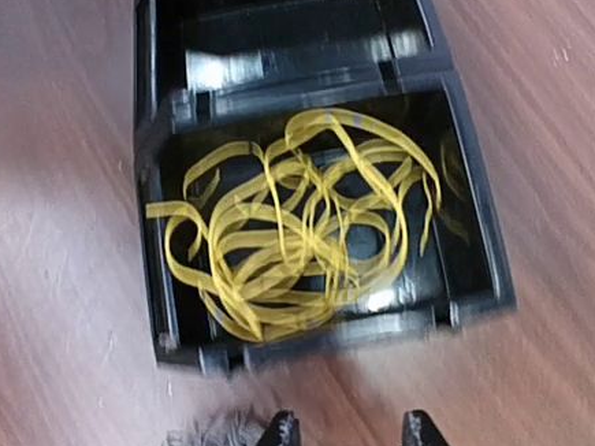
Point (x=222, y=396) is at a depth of 26 centimetres.
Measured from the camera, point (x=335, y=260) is 22 centimetres away.
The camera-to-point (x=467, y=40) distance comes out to 29 centimetres.
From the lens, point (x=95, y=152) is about 30 centimetres away.
